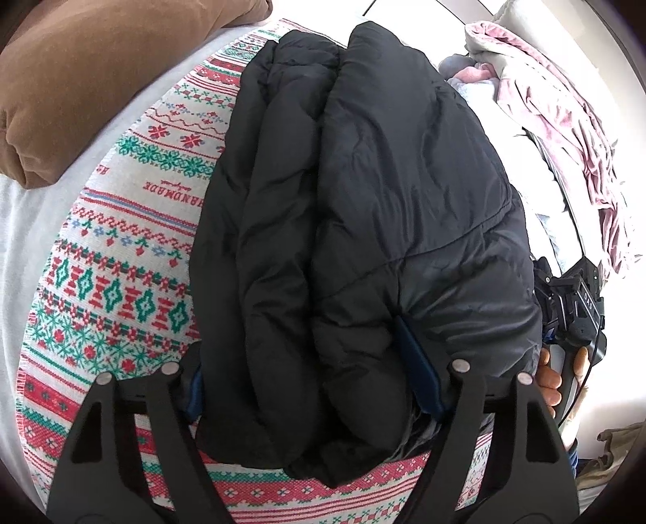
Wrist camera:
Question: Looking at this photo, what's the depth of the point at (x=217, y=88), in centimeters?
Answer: The depth is 16.8cm.

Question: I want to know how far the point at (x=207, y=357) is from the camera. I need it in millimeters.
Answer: Approximately 82mm.

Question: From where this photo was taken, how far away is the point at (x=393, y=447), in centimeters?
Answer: It's about 6.2cm away.

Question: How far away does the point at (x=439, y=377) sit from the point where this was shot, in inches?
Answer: Maybe 2.5in.

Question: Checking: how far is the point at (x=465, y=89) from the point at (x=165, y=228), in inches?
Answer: The distance is about 21.8in.

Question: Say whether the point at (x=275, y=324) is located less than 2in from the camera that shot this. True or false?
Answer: False.

